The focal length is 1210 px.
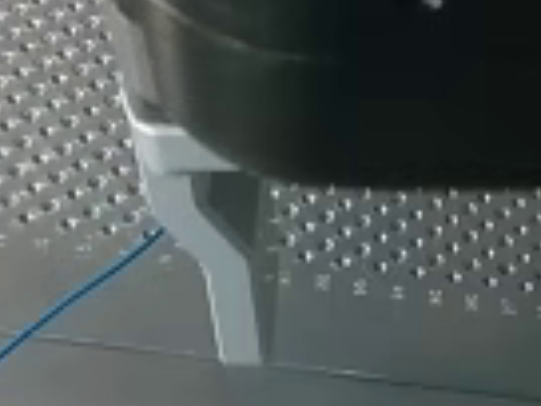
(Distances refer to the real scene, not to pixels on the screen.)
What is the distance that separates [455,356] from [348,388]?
0.200 feet

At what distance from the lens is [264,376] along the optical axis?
57.2 centimetres

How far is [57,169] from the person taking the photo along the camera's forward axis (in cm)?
63.9

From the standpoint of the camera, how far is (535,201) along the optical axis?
67.5cm

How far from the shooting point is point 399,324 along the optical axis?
1.982ft

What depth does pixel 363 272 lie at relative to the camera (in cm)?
62.3

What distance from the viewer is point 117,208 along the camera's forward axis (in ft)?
2.06

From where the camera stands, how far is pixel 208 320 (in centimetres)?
59.0

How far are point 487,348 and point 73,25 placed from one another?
301 millimetres

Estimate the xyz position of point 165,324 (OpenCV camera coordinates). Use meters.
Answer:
(-0.050, 0.058, 0.584)

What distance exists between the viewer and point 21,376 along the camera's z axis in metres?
0.56

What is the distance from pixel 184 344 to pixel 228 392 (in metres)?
0.03

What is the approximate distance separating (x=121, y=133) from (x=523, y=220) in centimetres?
22.4

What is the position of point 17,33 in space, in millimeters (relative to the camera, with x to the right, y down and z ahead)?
(-139, -93, 700)

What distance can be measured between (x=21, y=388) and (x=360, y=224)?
0.20 meters

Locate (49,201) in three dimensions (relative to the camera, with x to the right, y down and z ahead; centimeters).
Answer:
(-11.0, 0.0, 62.5)

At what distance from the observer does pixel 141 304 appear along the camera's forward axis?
0.59 m
